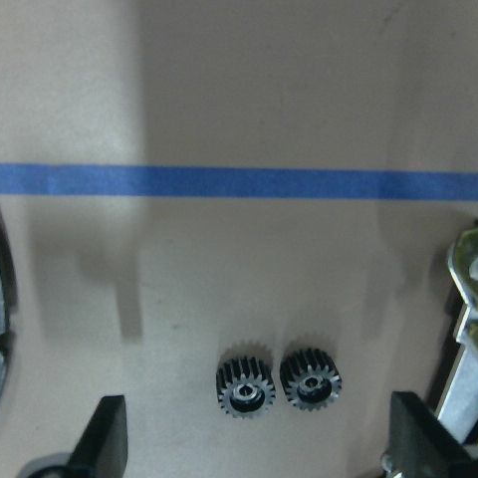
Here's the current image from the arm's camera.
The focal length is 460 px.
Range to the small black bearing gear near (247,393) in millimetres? Measured from the camera, the small black bearing gear near (247,393) is 173 millimeters away.
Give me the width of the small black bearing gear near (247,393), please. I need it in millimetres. Measured across, the small black bearing gear near (247,393) comes to 21 millimeters.
